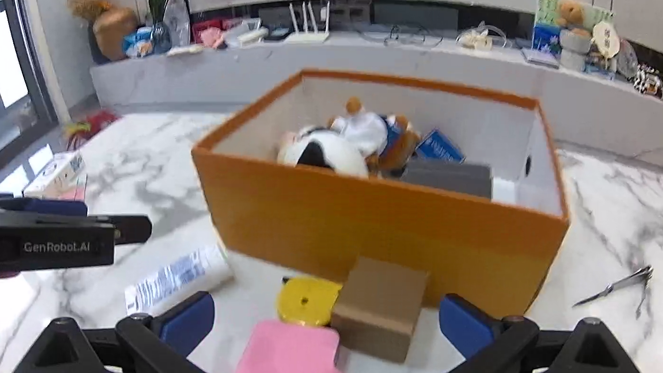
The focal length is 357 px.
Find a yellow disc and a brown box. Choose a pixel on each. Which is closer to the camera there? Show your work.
Yellow disc: pixel (308, 297), depth ≈ 27.5 cm
Brown box: pixel (380, 306), depth ≈ 23.4 cm
Comparison: 23.4 < 27.5
Closer: brown box
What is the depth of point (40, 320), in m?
0.28
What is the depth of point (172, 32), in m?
1.75
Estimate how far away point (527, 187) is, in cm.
33.1
